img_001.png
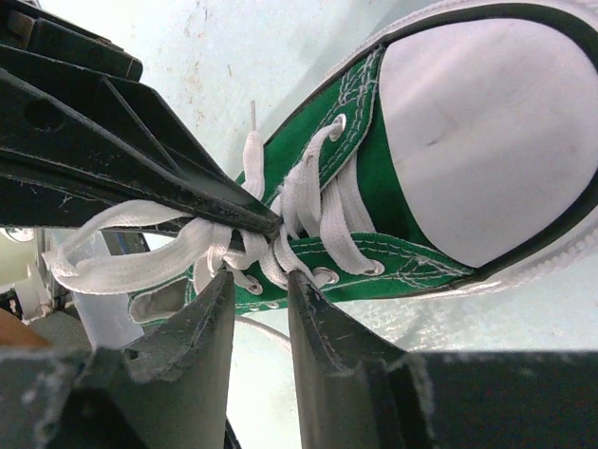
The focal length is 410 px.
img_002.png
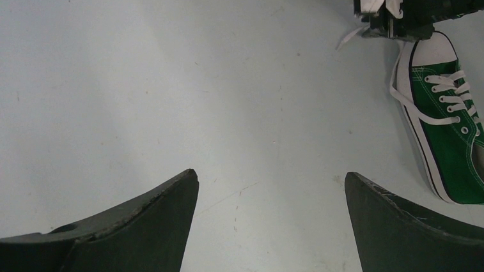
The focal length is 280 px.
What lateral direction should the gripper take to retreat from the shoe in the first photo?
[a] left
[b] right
[a] left
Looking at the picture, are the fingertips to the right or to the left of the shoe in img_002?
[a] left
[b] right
[a] left
